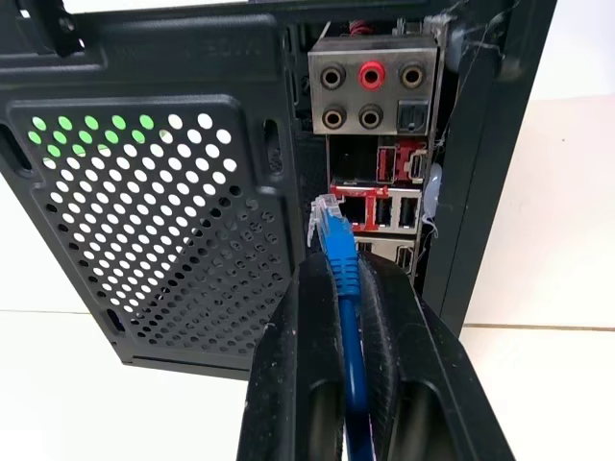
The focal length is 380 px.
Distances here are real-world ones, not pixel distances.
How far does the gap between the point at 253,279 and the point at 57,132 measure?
94mm

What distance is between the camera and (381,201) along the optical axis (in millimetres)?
138

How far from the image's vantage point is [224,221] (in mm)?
150

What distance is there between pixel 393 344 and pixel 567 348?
20.8 centimetres

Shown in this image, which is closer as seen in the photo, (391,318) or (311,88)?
(391,318)

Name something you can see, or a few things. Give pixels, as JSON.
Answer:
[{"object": "blue ethernet cable", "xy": [344, 279]}]

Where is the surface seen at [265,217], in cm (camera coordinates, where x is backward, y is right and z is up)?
(-14.7, -1.4, 0.5)

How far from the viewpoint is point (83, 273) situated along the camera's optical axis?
0.183m

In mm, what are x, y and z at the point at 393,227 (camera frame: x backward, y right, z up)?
(-142, 34, 1)

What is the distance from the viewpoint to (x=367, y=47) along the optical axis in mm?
109

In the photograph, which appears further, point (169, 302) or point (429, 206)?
point (169, 302)

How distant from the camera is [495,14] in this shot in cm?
9.8

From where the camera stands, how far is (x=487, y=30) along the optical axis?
10.0 cm

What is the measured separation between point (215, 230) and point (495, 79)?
0.110 metres

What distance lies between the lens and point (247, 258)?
16.0 cm

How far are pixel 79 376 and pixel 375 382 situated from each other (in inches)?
8.74

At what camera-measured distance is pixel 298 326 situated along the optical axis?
0.066 metres

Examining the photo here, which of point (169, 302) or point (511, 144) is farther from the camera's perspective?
point (169, 302)
